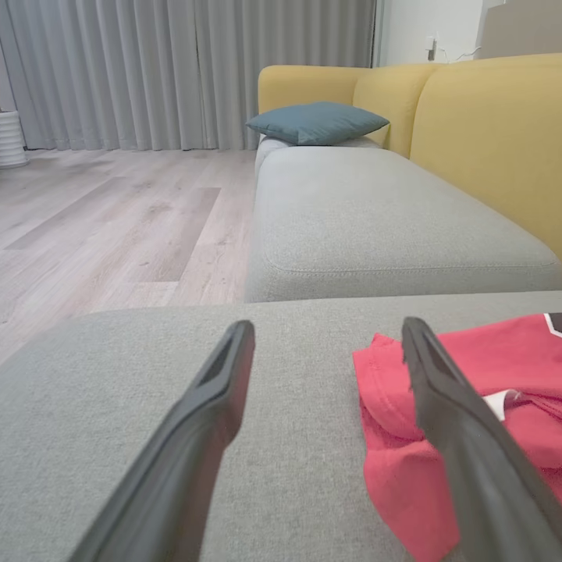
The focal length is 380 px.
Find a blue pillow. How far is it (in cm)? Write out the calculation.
Position in the image: (320, 123)
Endpoints: (251, 128), (385, 119)
Apparent span = √((385 - 251)² + (128 - 119)²) = 134 px
Actual span ≈ 61.2 cm
Distance = focal length · actual span / apparent span = 380 · 61.2 / 134 = 173.6 cm
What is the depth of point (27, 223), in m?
1.688
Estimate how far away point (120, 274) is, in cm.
128.1
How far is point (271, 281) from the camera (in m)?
0.613
